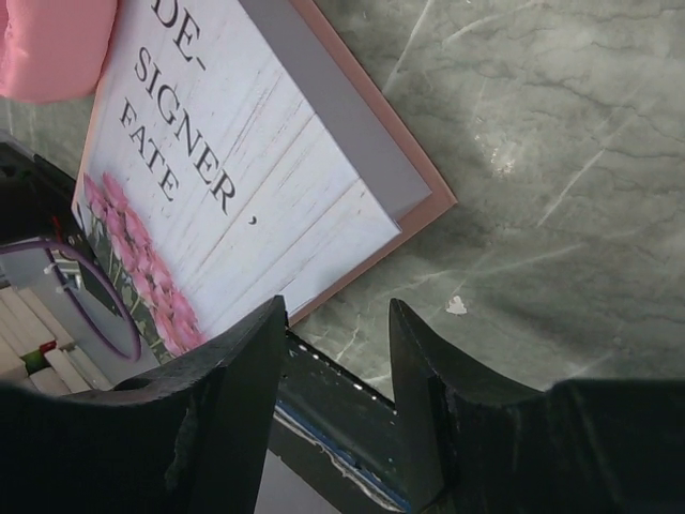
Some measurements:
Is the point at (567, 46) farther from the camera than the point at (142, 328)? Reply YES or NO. NO
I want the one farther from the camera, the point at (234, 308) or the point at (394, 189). Comparing the point at (394, 189) and the point at (234, 308), the more distant object is the point at (234, 308).
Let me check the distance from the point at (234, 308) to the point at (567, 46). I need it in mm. A straight line from the point at (234, 308) to the point at (567, 46) would be 165 mm long.
